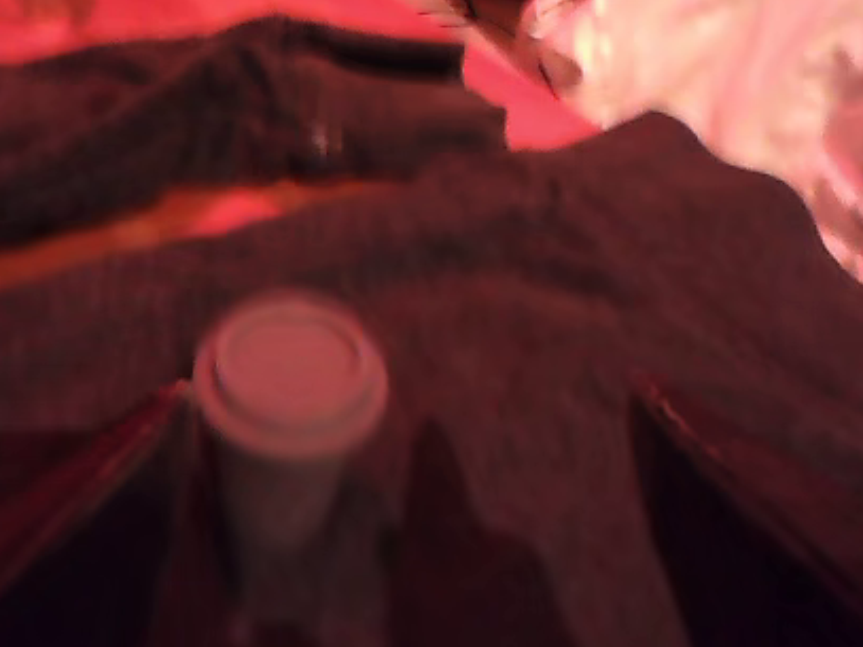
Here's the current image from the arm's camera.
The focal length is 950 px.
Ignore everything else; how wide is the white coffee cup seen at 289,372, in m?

0.03 meters

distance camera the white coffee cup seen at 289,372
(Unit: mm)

174 millimeters

